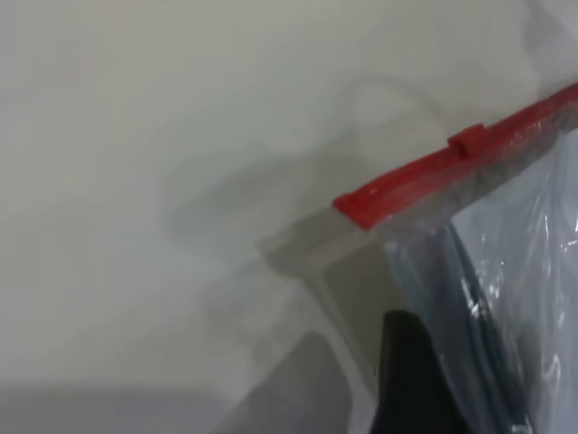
the surface at (293, 61) behind the surface at (333, 372) (depth) (metres): 0.032
the surface at (125, 174) z-depth (metres): 0.146
depth of the surface at (371, 327) (metres): 0.162
camera proximity the surface at (340, 97) vs the surface at (154, 378): surface at (154, 378)
lens-to-surface at (59, 397) distance (metres): 0.121
straight-line distance the surface at (59, 397) to the surface at (340, 97) (metres): 0.125
